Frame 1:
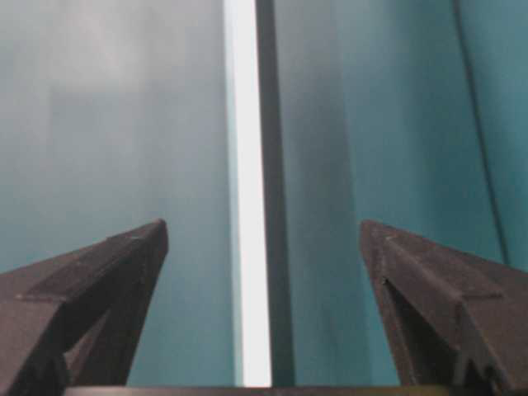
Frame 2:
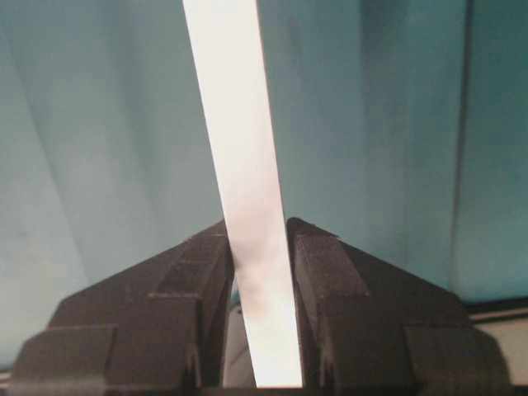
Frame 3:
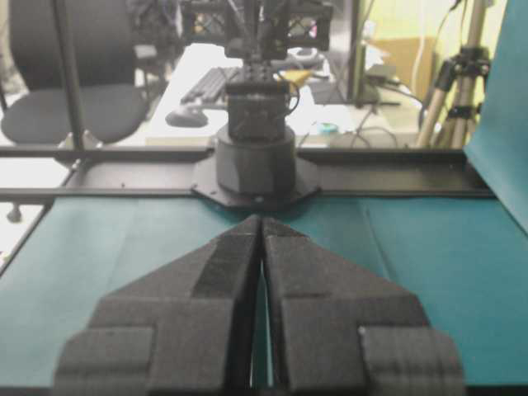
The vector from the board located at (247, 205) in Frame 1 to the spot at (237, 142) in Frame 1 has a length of 4.9cm.
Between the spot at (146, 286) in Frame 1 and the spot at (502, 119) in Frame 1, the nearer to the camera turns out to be the spot at (146, 286) in Frame 1.
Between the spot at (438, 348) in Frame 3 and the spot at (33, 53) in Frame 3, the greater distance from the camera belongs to the spot at (33, 53) in Frame 3.
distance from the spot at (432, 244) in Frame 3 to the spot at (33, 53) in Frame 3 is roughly 169.6cm
